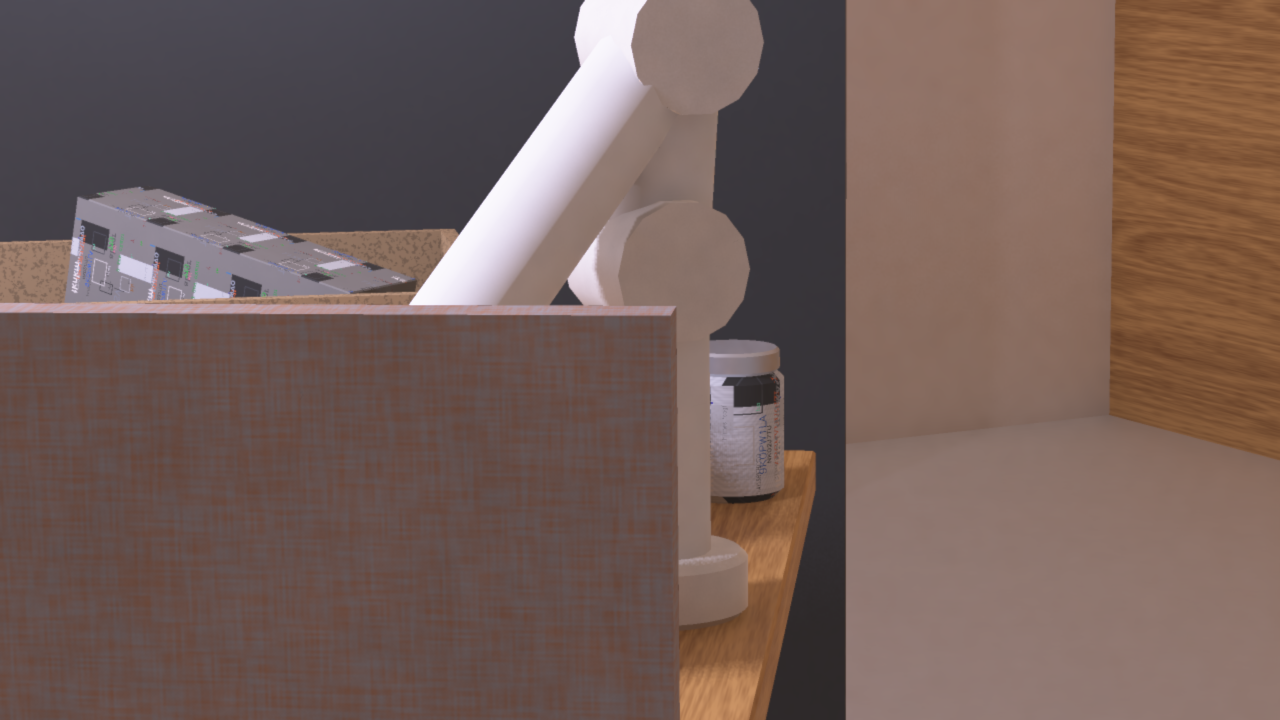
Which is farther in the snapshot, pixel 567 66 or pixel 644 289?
pixel 567 66

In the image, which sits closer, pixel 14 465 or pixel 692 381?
pixel 14 465

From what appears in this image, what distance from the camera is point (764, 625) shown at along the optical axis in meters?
1.688

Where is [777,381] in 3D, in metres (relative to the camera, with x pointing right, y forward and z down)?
(0.089, 1.999, 0.014)

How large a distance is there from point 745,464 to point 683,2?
0.445 metres

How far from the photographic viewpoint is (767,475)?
2.000 metres

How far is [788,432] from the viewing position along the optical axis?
97.93 inches

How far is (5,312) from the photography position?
963 millimetres

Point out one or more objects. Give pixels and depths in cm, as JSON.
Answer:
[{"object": "jar", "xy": [746, 421], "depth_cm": 198.7}]

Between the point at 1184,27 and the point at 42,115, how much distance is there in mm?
3831

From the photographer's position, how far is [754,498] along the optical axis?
2.000m

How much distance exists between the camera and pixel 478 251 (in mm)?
1577

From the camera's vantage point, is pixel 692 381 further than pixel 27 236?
No

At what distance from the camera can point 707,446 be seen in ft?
5.579

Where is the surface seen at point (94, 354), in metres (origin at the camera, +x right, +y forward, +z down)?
(-0.169, 0.962, -0.002)

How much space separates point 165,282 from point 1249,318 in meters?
4.297

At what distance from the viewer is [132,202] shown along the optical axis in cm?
186.8

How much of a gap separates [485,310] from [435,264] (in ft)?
3.600
